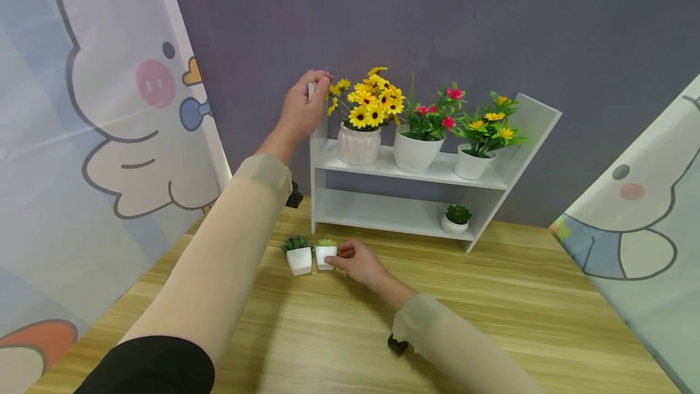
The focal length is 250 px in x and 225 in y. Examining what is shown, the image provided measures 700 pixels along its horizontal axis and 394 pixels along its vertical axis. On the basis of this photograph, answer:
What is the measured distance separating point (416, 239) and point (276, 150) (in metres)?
0.445

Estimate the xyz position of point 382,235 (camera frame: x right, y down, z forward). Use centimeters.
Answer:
(8.0, 11.3, 65.8)

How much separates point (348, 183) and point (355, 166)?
0.557 feet

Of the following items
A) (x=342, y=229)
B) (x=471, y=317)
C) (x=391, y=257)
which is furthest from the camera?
(x=342, y=229)

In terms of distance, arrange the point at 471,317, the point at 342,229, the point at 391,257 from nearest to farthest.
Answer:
the point at 471,317 → the point at 391,257 → the point at 342,229

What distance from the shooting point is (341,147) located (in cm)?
51.0

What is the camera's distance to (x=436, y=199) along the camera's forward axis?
0.683 metres

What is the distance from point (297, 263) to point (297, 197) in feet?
0.598

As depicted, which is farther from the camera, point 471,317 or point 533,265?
point 533,265

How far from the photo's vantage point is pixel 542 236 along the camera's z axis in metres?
0.724

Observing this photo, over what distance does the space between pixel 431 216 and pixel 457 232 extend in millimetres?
91

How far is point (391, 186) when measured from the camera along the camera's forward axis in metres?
0.665

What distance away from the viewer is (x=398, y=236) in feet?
2.152

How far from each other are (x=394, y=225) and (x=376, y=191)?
0.119 m

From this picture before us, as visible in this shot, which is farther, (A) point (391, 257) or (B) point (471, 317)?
(A) point (391, 257)

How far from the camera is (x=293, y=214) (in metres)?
0.708

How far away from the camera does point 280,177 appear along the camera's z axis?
1.187ft

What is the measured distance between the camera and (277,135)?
1.286 feet

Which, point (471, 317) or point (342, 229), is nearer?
point (471, 317)

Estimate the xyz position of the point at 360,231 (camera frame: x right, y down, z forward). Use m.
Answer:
(0.021, 0.102, 0.666)

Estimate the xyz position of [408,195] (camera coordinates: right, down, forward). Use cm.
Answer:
(15.5, -0.6, 68.4)

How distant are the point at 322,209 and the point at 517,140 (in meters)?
0.468

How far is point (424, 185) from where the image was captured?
25.52 inches
